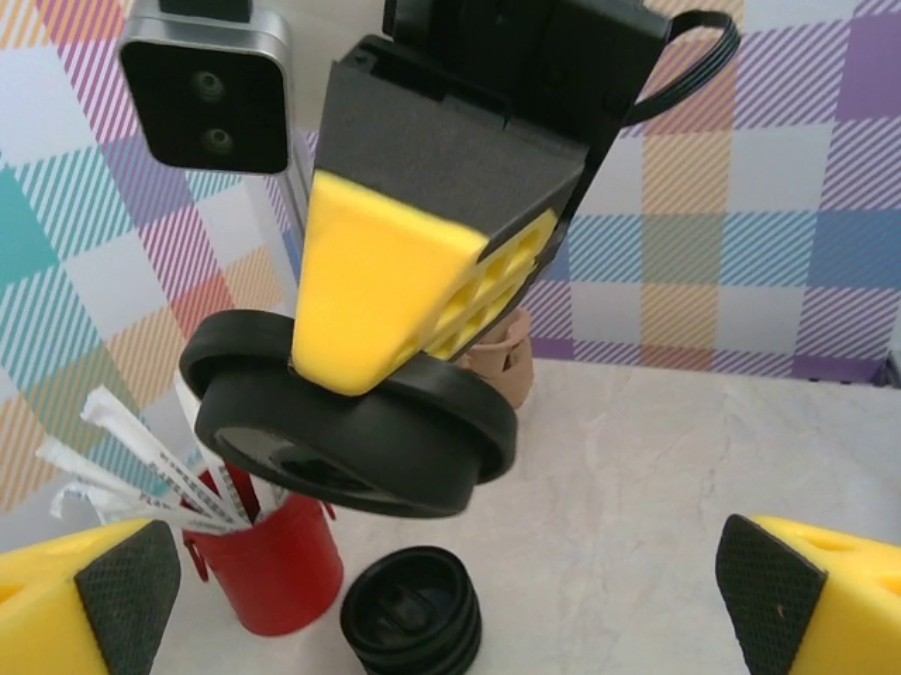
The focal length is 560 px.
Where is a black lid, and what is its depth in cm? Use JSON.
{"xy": [411, 618], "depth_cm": 36.9}
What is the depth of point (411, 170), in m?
0.106
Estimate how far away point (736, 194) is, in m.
0.593
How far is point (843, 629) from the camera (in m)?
0.066
